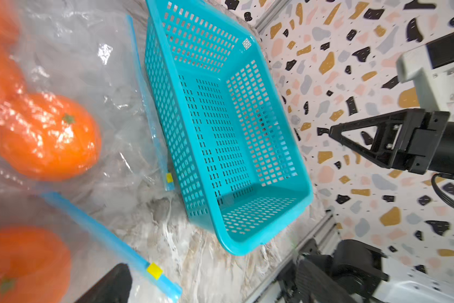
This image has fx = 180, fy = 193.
Question: From the camera's view, which side of the gripper, left or right, is the same side the orange seen at (47, 133) is on?
Answer: left

Question: Is the pixel column number of the orange seen at (47, 133) higher than that of the image's centre column?
Answer: no

